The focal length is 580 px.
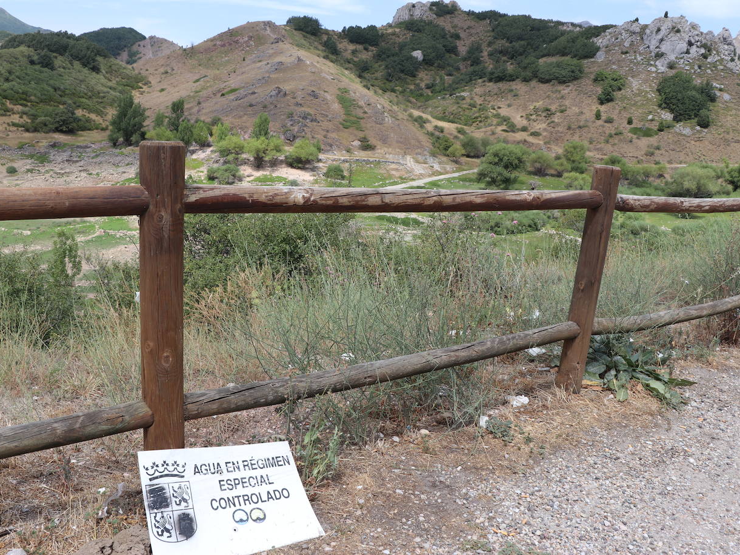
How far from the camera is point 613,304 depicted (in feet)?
13.7

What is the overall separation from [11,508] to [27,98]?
6508cm

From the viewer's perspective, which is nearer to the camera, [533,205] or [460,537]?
[460,537]

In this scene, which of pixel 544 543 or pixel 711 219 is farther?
pixel 711 219

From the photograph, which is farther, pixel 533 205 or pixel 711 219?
pixel 711 219

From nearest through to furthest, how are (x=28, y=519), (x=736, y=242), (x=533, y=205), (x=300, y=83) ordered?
(x=28, y=519), (x=533, y=205), (x=736, y=242), (x=300, y=83)

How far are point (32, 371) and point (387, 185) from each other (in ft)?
73.6

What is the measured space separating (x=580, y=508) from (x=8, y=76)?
73342mm

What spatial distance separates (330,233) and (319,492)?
495 cm

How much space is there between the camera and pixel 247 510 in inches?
85.7

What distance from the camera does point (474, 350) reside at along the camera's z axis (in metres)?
3.02

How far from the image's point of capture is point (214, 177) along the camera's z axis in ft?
79.1

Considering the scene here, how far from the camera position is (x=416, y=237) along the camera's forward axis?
663 centimetres

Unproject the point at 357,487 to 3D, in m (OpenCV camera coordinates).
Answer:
(-0.06, 0.91, 2.52)

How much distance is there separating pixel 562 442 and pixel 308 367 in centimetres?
140

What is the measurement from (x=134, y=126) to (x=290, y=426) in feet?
155

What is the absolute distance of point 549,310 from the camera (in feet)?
13.0

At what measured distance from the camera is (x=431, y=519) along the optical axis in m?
2.34

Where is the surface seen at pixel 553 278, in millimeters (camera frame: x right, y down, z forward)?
(1368, 7, 4403)

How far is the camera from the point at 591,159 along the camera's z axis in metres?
49.2

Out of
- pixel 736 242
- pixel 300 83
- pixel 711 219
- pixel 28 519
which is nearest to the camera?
pixel 28 519

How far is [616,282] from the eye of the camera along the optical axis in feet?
14.4

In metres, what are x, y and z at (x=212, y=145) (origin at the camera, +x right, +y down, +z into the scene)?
(-9.15, -7.69, 33.60)
